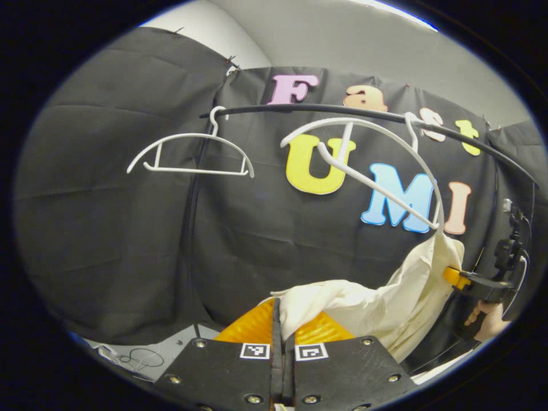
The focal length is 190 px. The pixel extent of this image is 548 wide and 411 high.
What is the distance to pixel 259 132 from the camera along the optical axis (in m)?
0.854

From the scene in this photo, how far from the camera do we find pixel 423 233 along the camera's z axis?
0.667 m

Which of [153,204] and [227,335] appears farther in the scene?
[153,204]

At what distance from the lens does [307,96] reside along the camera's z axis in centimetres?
83.2

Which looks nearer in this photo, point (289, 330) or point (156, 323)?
point (289, 330)

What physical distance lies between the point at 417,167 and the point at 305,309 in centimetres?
90.7

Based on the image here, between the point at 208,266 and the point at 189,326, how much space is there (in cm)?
61.6

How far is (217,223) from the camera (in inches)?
36.86

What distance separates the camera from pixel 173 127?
795 millimetres

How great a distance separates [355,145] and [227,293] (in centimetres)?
114.8

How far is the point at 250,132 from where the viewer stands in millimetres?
864

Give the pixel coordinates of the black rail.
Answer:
[351, 111]

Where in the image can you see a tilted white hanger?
(374, 172)

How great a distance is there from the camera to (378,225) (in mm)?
733

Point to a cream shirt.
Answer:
[374, 305]

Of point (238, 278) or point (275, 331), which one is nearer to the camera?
point (275, 331)

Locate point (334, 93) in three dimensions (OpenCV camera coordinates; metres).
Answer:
(0.309, -0.674, 0.748)

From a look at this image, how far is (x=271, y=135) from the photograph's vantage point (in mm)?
840

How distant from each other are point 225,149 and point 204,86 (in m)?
0.608

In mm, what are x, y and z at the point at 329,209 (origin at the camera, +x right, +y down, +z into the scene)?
(249, 21, 790)
